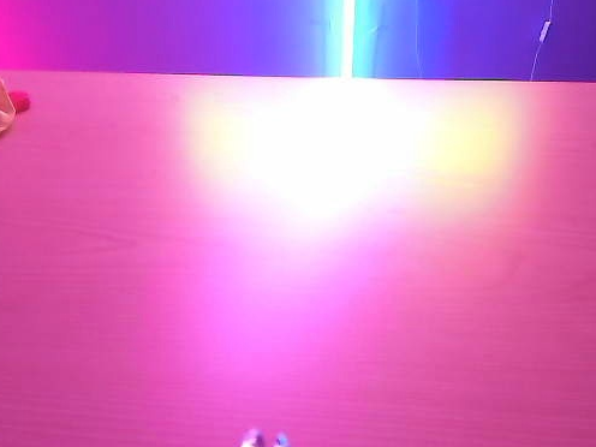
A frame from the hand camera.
In terms of distance to the camera, which is greater: the surface at (506, 138) or the surface at (136, 81)? the surface at (136, 81)
Which has the larger depth value, the surface at (179, 268) or the surface at (144, 15)? the surface at (144, 15)
Which sits in front relative to the camera, the surface at (494, 31) or the surface at (49, 307)? the surface at (49, 307)
Tell me the distance from the camera to the surface at (189, 353). (Unit: centimetres) 29.8 cm
Roughly how far is the surface at (144, 15) from the surface at (506, 138) in the actual scene in centimetres? 151.3 cm
